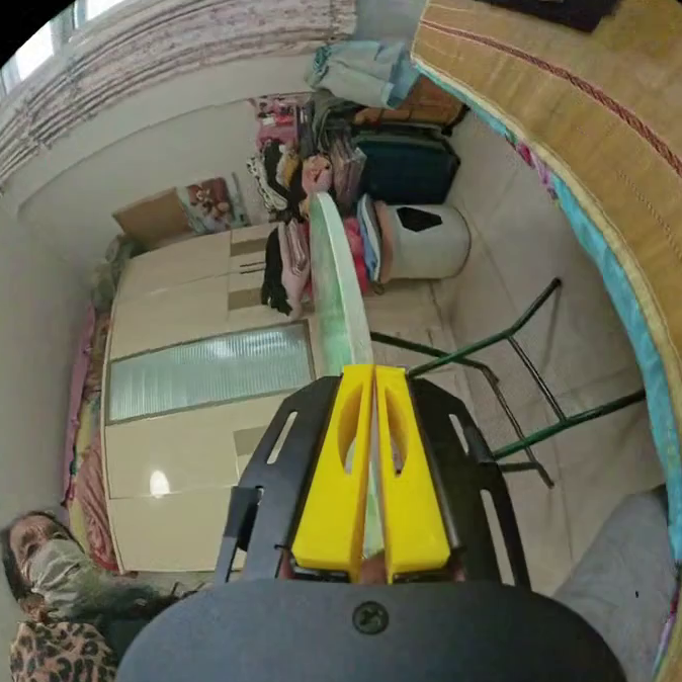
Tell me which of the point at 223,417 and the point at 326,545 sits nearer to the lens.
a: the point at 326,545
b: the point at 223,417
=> a: the point at 326,545
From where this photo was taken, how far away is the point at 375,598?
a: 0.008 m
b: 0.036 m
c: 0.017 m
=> b: 0.036 m
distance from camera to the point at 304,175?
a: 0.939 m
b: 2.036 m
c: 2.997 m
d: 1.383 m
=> d: 1.383 m
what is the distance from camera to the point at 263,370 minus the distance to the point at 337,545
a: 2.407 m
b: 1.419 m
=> b: 1.419 m
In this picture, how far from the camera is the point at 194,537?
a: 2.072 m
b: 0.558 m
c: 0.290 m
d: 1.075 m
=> d: 1.075 m
